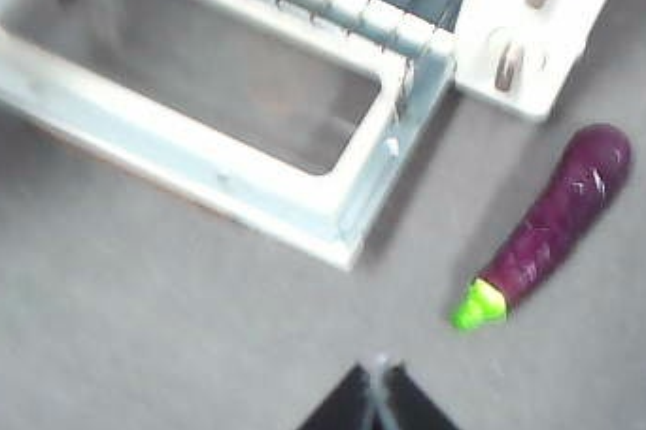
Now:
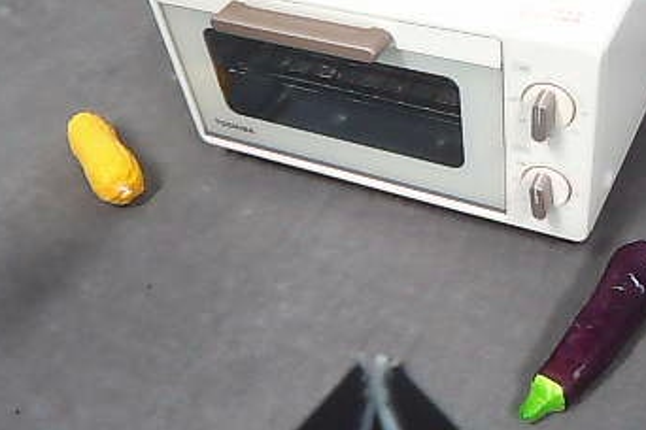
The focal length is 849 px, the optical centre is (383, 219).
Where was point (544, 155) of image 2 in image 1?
[531, 20]
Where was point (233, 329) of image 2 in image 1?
[105, 178]
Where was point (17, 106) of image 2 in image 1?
out of view
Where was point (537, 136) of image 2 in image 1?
[533, 1]
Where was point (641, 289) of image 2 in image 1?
[601, 188]
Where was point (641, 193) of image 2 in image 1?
[601, 53]
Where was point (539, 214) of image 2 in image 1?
[503, 85]
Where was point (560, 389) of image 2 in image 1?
[501, 298]
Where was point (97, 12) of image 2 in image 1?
out of view
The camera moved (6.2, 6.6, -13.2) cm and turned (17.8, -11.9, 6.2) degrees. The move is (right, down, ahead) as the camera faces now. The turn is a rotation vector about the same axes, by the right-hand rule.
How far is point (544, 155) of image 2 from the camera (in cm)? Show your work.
Match in image 1: (531, 20)
Lens distortion: small
Without the rotation = (531, 20) rotated by (-17.8, 11.9, -6.2) degrees = (707, 259)
Shift in x = 707 − 544 = 163 px
Pixels from centre = 707 − 383 = 324 px
Depth = (focal length × move right − pixels from centre × move ahead) / shift = (849 × 6.2 − 324 × (-13.2)) / 163 = (5263.8 − (-4276.8)) / 163 = 9540.6 / 163 = 58.5 cm
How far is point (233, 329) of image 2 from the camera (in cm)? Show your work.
Match in image 1: (105, 178)
Lens distortion: small
Without the rotation = (105, 178) rotated by (-17.8, 11.9, -6.2) degrees = (296, 464)
Shift in y = 464 − 329 = 135 px
Pixels from centre = 464 − 219 = 245 px
Depth = (focal length × move down − pixels from centre × move ahead) / shift = (849 × 6.6 − 245 × (-13.2)) / 135 = (5603.4 − (-3234)) / 135 = 8837.4 / 135 = 65.5 cm
